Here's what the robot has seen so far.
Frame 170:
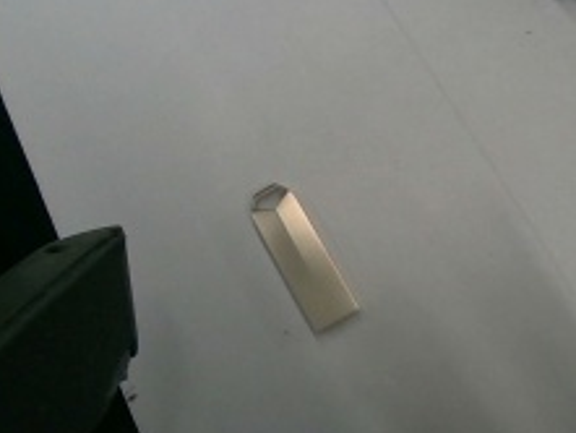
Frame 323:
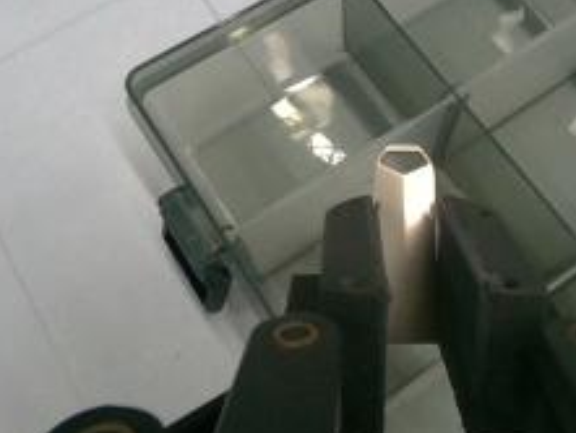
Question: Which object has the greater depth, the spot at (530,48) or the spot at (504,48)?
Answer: the spot at (504,48)

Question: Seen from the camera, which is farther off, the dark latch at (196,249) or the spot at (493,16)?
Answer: the spot at (493,16)

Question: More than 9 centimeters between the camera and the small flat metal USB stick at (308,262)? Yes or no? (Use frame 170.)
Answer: yes

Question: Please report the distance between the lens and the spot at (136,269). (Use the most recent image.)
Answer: 16.9 centimeters

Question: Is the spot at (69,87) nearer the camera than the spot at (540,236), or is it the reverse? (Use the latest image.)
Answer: the spot at (540,236)

